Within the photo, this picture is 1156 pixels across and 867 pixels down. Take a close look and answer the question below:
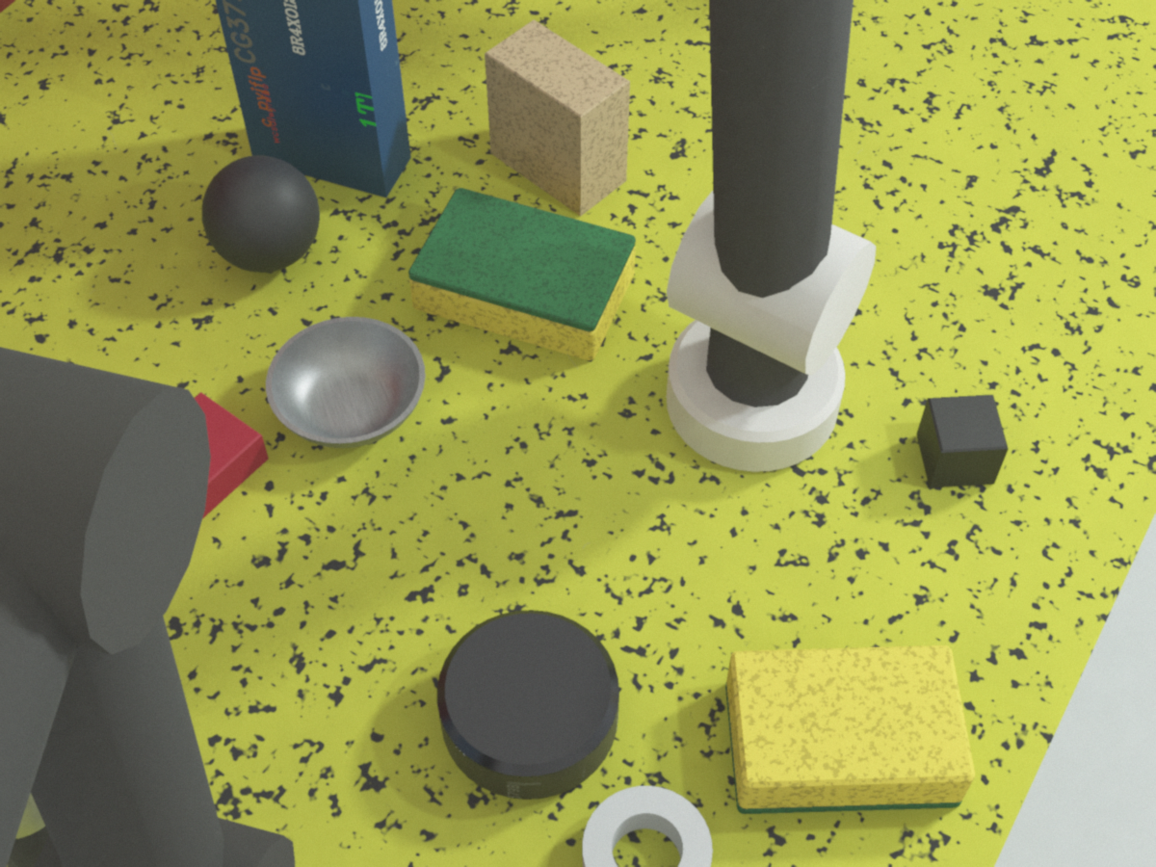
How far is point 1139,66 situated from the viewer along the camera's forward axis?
1015 millimetres

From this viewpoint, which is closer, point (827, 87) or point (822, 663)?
point (827, 87)

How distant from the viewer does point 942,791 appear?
705 mm

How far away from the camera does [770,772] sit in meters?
0.696

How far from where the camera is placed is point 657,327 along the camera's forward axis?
2.915ft

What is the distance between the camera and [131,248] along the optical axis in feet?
3.029

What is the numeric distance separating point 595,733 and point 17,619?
418 mm

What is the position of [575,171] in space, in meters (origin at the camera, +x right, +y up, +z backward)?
(-0.001, 0.153, -0.910)

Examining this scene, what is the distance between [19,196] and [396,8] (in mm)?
279

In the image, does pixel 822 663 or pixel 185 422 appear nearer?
pixel 185 422

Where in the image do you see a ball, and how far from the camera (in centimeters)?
[260, 214], 86.1 centimeters

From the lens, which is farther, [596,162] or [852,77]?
[852,77]

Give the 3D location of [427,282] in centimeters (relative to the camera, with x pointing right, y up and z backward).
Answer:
(-8.4, 8.4, -86.9)

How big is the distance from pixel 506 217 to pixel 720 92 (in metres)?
0.286

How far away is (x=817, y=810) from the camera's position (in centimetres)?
71.9

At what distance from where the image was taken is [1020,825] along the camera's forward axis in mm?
1375

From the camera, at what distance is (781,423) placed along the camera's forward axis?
80.6 cm

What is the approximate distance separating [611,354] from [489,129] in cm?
17.5

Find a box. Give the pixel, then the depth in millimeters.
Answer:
(558, 117), 888 millimeters
